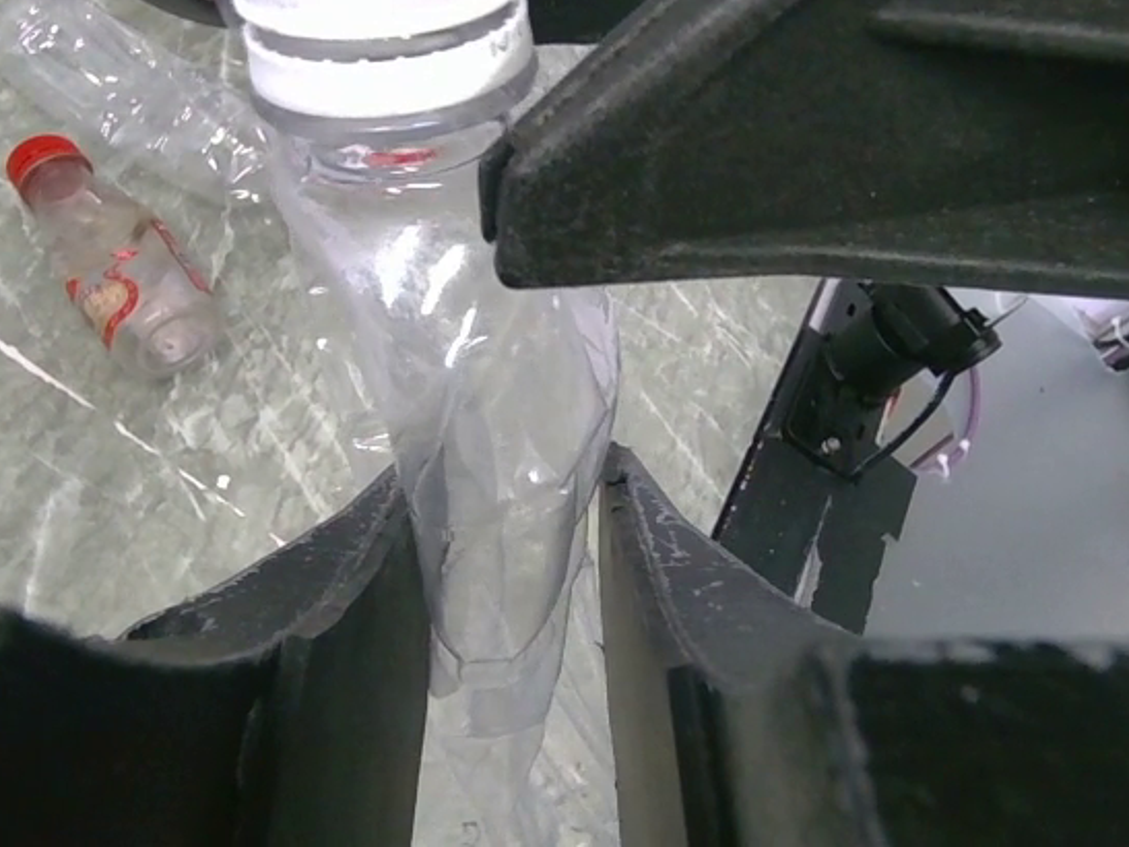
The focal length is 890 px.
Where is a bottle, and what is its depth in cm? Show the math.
Pixel: (135, 284)
Edges: (65, 284), (155, 219)
Size in pixels = sqrt((155 - 65)**2 + (284 - 219)**2) = 111 px
True size ~ 5.6 cm
Distance = focal length * true size / size in pixels = 890 * 5.6 / 111 = 44.9 cm
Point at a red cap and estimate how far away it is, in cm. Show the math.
Pixel: (38, 149)
Edges: (5, 170), (78, 147)
Size in pixels = sqrt((78 - 5)**2 + (170 - 147)**2) = 77 px
True size ~ 4.0 cm
Distance = focal length * true size / size in pixels = 890 * 4.0 / 77 = 46.2 cm
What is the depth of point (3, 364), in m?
0.45
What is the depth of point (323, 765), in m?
0.07
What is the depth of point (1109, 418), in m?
0.82
